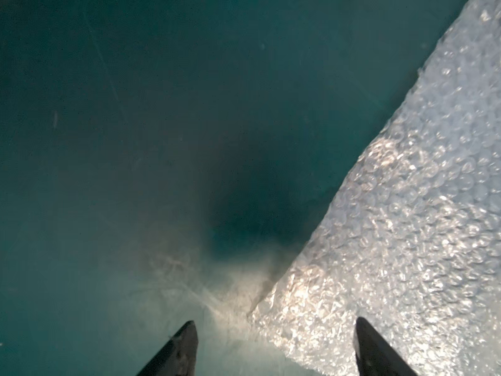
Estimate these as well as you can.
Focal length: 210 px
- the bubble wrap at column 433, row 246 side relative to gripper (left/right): right
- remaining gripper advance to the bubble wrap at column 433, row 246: 1.5 inches
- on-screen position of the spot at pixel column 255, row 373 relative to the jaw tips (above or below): below
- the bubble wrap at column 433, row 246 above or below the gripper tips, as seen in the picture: above
